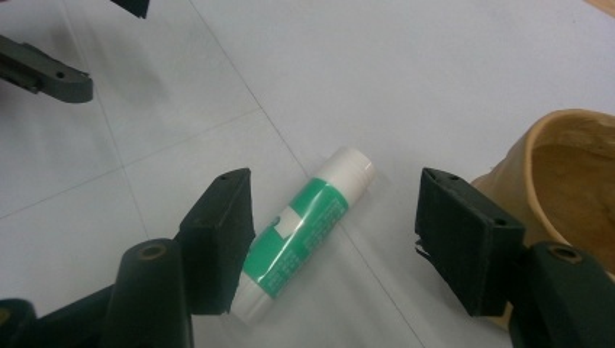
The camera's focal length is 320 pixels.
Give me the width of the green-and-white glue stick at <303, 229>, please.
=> 0.023 m.
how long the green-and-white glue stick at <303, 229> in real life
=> 0.096 m.
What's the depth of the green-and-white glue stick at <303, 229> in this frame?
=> 0.143 m.
